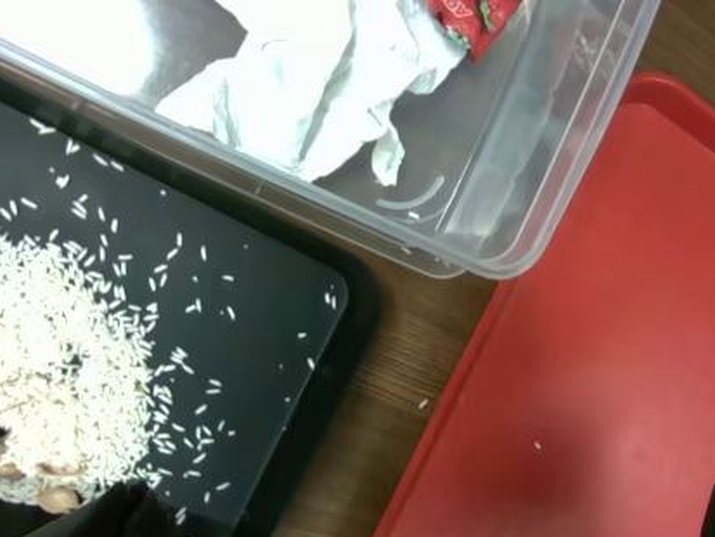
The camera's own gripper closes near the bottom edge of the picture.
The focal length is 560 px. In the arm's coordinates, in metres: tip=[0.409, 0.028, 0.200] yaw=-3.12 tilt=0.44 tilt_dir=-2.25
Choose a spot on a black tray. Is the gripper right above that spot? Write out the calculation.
Black tray: pixel (302, 291)
Where the gripper would land: (317, 329)
Gap right in the image: about -0.008 m
Gap up in the image: about 0.019 m
Image right, in the arm's axes = (cos(yaw), sin(yaw)) = (cos(-3.12), sin(-3.12)) = (-1.000, -0.022)
Image up, in the arm's axes = (-sin(yaw), cos(yaw)) = (0.022, -1.000)
Move = gap right * image right + gap up * image up = -0.008 * (-1.000, -0.022) + 0.019 * (0.022, -1.000) = (0.008, -0.019) m
Target = tip + move = (0.409, 0.028) + (0.008, -0.019) = (0.417, 0.009) m
Length of the move = sqrt(0.008^2 + (-0.019)^2) = 0.021 m
Lined up (within 0.02 m)? 0.021 >= 0.02, so no
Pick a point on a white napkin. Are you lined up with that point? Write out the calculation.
White napkin: pixel (293, 101)
Where the gripper would land: (317, 329)
Gap right in the image: about -0.013 m
Gap up in the image: about 0.105 m
Image right, in the arm's axes = (cos(yaw), sin(yaw)) = (cos(-3.12), sin(-3.12)) = (-1.000, -0.022)
Image up, in the arm's axes = (-sin(yaw), cos(yaw)) = (0.022, -1.000)
Move = gap right * image right + gap up * image up = -0.013 * (-1.000, -0.022) + 0.105 * (0.022, -1.000) = (0.015, -0.105) m
Target = tip + move = (0.409, 0.028) + (0.015, -0.105) = (0.424, -0.077) m
Length of the move = sqrt(0.015^2 + (-0.105)^2) = 0.106 m
Lined up (within 0.02 m)? 0.106 >= 0.02, so no
